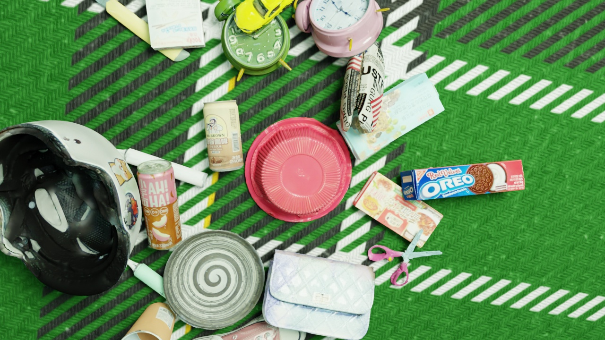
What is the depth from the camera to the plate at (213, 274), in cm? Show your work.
Opposite edges: (163, 278), (265, 278)
True size across the line of sight ≈ 18.4 cm
Apparent size = 265 − 163 = 102 px
Focal length ≈ 430 px
Distance from the camera = focal length × true size ÷ apparent size = 430 × 18.4 ÷ 102 = 77.6 cm
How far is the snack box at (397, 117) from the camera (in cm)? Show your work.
Opposite edges: (347, 144), (436, 89)
True size across the line of sight ≈ 18.3 cm
Apparent size = √((436 − 347)² + (144 − 89)²) = 105 px
Distance from the camera = focal length × true size ÷ apparent size = 430 × 18.3 ÷ 105 = 74.9 cm
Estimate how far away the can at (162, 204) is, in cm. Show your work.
Opposite edges: (153, 160), (166, 249)
True size across the line of sight ≈ 15.2 cm
Apparent size = √((166 − 153)² + (249 − 160)²) = 90 px
Distance from the camera = focal length × true size ÷ apparent size = 430 × 15.2 ÷ 90 = 72.6 cm
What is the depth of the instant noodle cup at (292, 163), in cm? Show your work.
Opposite edges: (244, 168), (352, 168)
True size across the line of sight ≈ 18.6 cm
Apparent size = 352 − 244 = 108 px
Distance from the camera = focal length × true size ÷ apparent size = 430 × 18.6 ÷ 108 = 74.1 cm
